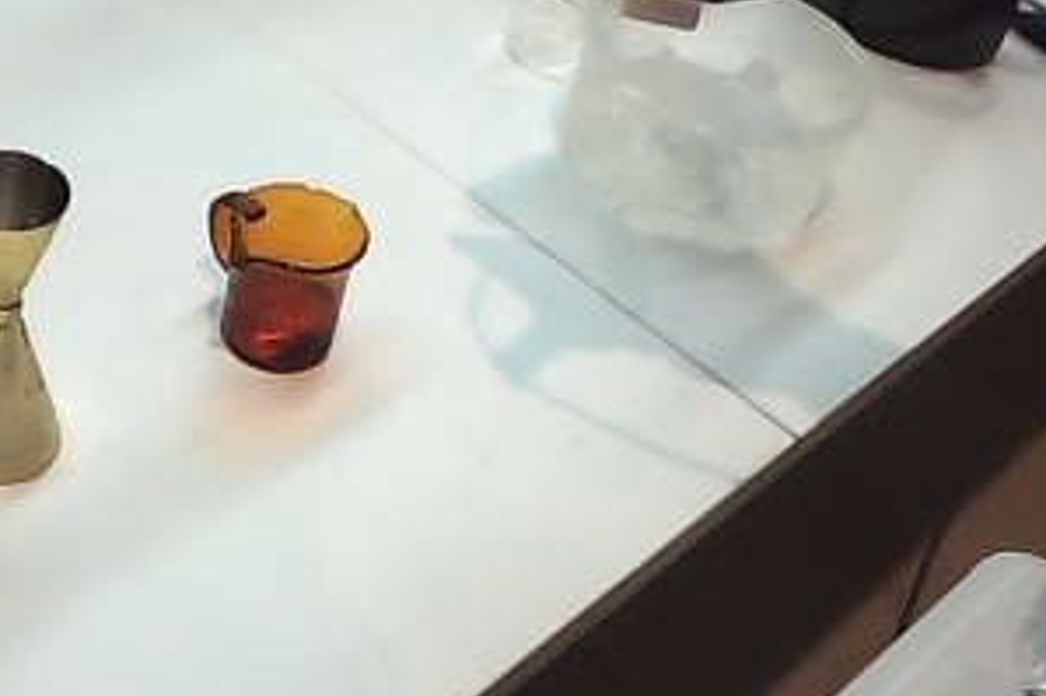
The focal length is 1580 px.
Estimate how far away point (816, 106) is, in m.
0.86
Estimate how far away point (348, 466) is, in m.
0.65
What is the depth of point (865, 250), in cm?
83.9
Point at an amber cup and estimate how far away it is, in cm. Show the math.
Pixel: (285, 239)
Endpoints: (281, 182), (305, 370)
Size in pixels = √((305 - 281)² + (370 - 182)²) = 190 px
True size ≈ 8.1 cm
Distance = focal length × true size / size in pixels = 1580 × 8.1 / 190 = 67.4 cm
